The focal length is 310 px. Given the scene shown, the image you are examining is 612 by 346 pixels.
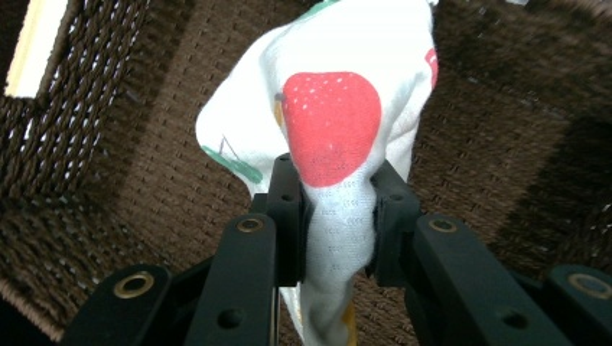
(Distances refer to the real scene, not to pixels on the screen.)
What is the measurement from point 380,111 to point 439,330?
0.051 meters

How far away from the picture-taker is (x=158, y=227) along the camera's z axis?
289mm

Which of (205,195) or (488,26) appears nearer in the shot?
(488,26)

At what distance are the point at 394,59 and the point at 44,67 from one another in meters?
0.258

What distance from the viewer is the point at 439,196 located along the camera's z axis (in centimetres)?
22.9

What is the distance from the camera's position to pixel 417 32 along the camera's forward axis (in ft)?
0.290

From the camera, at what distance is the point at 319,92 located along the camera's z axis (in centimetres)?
7.8

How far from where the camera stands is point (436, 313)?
0.065 metres

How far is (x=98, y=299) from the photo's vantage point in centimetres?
5.4

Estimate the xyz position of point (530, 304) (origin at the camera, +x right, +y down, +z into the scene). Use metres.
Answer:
(0.037, 0.022, 0.051)

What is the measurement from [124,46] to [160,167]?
4.23 inches

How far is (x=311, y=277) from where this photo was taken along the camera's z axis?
86 mm

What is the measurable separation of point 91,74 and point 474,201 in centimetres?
31.2

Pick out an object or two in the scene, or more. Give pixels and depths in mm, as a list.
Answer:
- strawberry-print cloth (339, 116): 77 mm

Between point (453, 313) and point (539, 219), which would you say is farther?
point (539, 219)

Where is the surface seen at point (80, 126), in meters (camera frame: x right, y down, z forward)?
(-0.193, -0.040, 0.266)

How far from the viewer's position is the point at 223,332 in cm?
4.7

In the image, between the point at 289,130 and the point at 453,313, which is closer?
the point at 453,313
